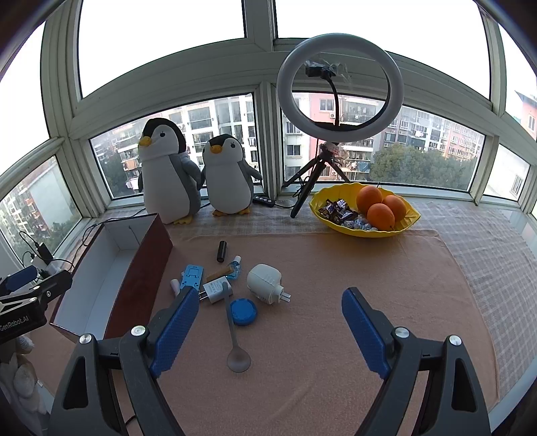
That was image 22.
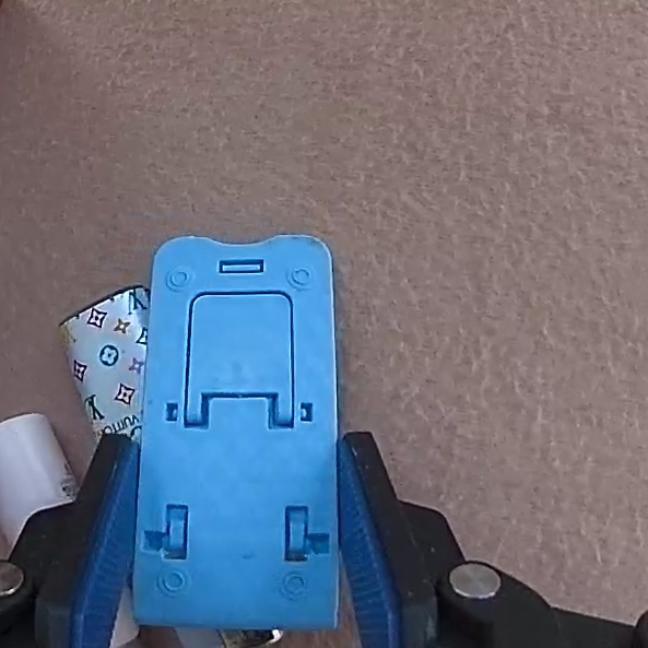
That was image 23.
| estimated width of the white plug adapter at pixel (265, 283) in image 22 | 55 mm |
